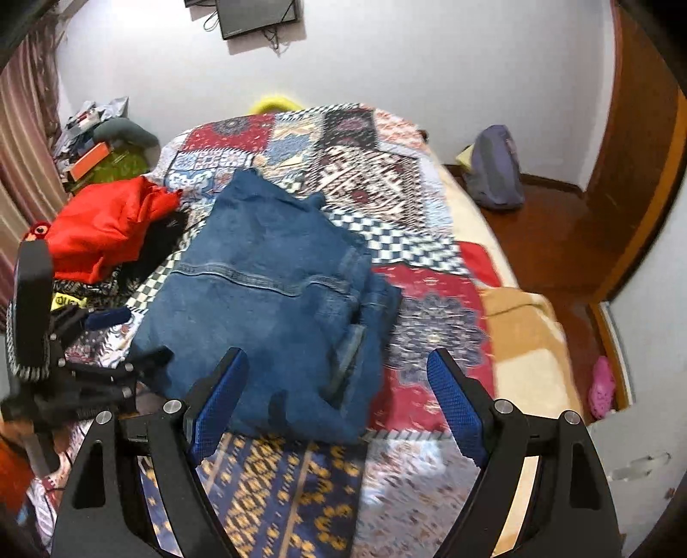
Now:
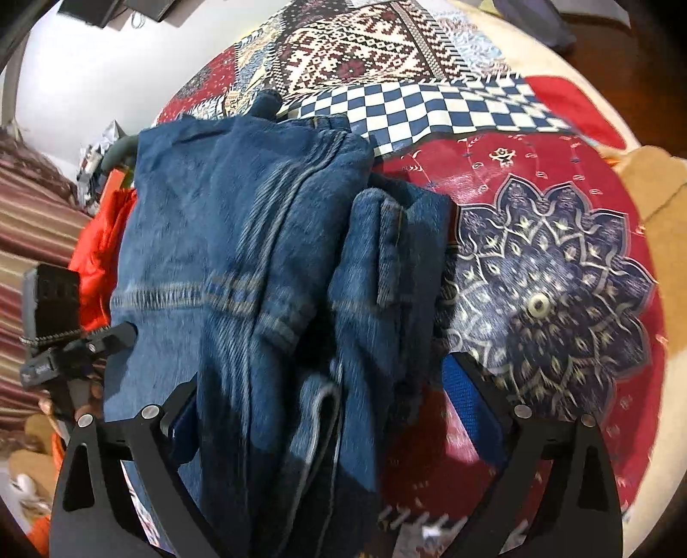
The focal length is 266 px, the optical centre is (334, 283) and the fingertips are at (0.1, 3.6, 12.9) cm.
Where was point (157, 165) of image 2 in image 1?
[251, 200]
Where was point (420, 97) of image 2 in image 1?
[400, 240]
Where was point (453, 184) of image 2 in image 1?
[404, 286]
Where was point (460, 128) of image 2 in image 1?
[414, 263]
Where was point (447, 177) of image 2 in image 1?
[402, 283]
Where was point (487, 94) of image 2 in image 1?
[433, 247]
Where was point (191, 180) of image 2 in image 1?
[280, 225]
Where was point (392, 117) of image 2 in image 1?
[384, 245]
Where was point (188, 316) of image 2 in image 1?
[264, 295]
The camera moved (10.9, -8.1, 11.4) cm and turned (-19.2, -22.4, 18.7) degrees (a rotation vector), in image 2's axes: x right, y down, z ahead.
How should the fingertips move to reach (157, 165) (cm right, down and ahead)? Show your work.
Same point in image 1: (251, 200)
Lens distortion: too large to triangulate
Depth by eye ≈ 14.7 cm
Right of the camera ≈ -12.9 cm
Down from the camera ≈ -8.6 cm
From the fingertips = (right, down, depth) - fingertips = (-12.9, -8.6, 14.7) - (0.1, 3.6, 12.9) = (-13.0, -12.2, 1.8) cm
Between the fingers? no
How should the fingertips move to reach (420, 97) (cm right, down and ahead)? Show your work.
Same point in image 1: (400, 240)
Lens distortion: too large to triangulate
Depth by eye ≈ 14.8 cm
Right of the camera ≈ 6.1 cm
Down from the camera ≈ -13.3 cm
From the fingertips = (right, down, depth) - fingertips = (6.1, -13.3, 14.8) - (0.1, 3.6, 12.9) = (6.0, -16.9, 1.9) cm
Between the fingers? no
